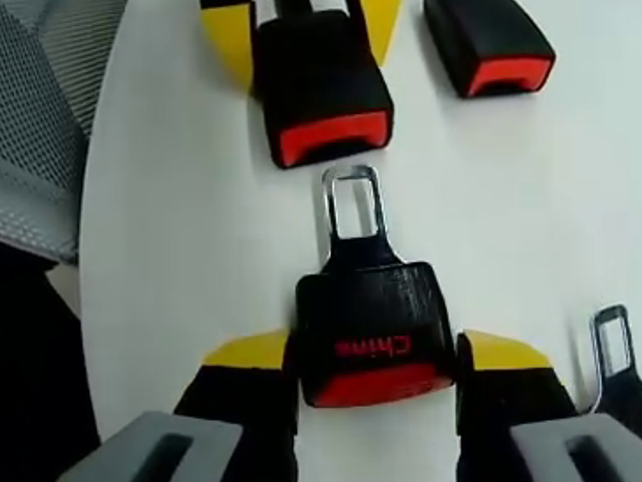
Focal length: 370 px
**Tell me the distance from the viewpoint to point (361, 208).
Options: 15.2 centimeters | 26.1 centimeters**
15.2 centimeters

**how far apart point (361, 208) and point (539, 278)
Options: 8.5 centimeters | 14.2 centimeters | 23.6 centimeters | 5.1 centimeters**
8.5 centimeters

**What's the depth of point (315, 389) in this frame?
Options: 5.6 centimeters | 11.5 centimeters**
11.5 centimeters

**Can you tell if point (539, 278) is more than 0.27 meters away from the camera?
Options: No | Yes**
No

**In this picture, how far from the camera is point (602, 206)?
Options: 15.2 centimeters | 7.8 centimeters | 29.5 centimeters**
15.2 centimeters

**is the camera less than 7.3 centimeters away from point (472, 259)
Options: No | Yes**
No

